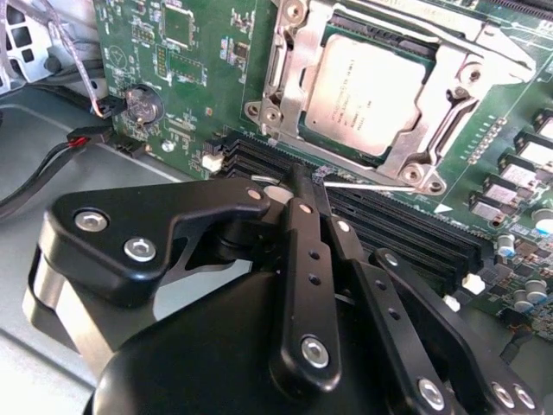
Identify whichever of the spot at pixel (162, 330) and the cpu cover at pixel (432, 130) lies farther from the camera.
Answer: the cpu cover at pixel (432, 130)
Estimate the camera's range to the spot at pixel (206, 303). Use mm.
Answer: 73 mm
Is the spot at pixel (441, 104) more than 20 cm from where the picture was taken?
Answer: no
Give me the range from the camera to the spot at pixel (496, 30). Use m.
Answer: 0.110 m
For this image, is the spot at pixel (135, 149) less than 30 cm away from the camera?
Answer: yes
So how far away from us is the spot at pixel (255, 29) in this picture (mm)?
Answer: 146 mm
